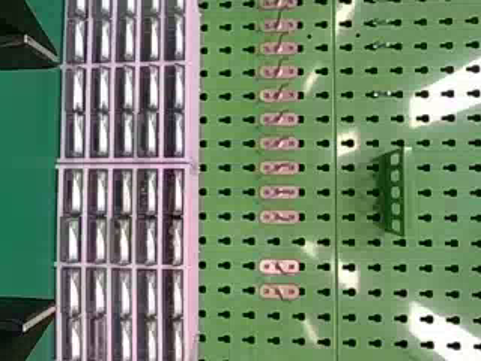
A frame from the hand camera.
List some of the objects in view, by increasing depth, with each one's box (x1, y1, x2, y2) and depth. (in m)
silver metal part: [87, 269, 107, 316]; 0.521 m
silver metal part: [63, 218, 81, 262]; 0.526 m
silver metal part: [173, 65, 185, 110]; 0.527 m
silver metal part: [65, 170, 83, 214]; 0.530 m
silver metal part: [93, 113, 110, 158]; 0.532 m
silver metal part: [93, 68, 110, 113]; 0.535 m
silver metal part: [95, 20, 111, 63]; 0.537 m
pink plastic clip: [260, 284, 301, 301]; 0.645 m
pink plastic clip: [259, 259, 299, 275]; 0.652 m
pink plastic clip: [260, 211, 301, 224]; 0.657 m
pink plastic clip: [260, 187, 299, 200]; 0.658 m
pink plastic clip: [260, 161, 301, 174]; 0.661 m
pink plastic clip: [260, 137, 301, 150]; 0.663 m
pink plastic clip: [260, 113, 299, 126]; 0.665 m
pink plastic clip: [260, 66, 299, 80]; 0.667 m
pink plastic clip: [260, 89, 299, 102]; 0.668 m
pink plastic clip: [262, 42, 299, 56]; 0.671 m
pink plastic clip: [262, 18, 299, 33]; 0.671 m

